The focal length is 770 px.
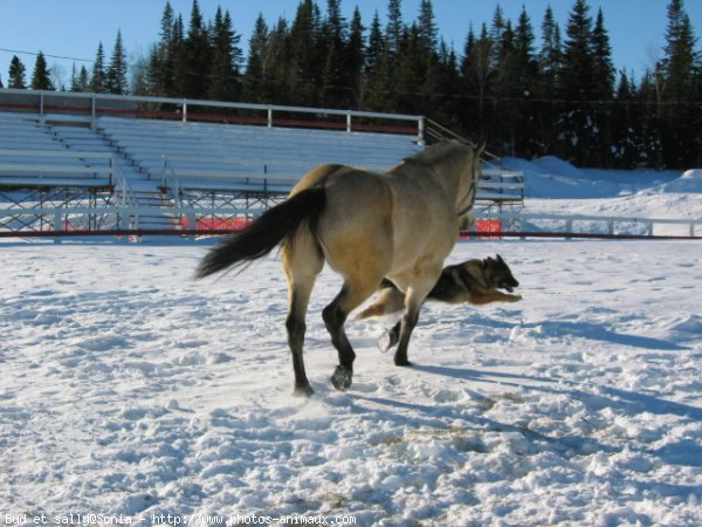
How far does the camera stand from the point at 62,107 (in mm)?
30562

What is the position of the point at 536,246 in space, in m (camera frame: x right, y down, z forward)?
(4.21, -0.39, 17.41)

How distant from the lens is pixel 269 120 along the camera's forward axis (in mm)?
32438

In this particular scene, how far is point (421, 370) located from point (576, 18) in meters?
65.5

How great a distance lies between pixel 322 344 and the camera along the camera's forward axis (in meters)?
6.41

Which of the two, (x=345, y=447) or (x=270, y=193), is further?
(x=270, y=193)

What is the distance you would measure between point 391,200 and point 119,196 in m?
18.7

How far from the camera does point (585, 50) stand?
61656 millimetres

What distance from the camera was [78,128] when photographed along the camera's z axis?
29.1 metres

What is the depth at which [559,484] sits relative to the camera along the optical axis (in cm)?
338

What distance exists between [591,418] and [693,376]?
1349 millimetres

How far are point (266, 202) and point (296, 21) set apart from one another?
181 ft

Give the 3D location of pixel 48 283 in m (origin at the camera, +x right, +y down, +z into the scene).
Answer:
(-3.79, 0.26, 9.61)

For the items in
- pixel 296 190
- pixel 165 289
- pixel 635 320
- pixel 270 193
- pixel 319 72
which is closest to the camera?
pixel 296 190

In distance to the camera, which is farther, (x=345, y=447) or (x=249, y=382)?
(x=249, y=382)

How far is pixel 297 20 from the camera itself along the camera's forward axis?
245 feet

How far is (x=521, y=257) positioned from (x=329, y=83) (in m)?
48.7

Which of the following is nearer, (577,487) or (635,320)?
(577,487)

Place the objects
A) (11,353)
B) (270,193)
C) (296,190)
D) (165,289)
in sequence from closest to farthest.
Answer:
(296,190) → (11,353) → (165,289) → (270,193)

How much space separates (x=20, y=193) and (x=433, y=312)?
3406 cm

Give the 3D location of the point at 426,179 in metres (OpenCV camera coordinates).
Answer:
(0.56, -0.62, 5.71)

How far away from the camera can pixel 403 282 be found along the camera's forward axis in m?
5.98

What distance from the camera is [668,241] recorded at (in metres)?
20.5
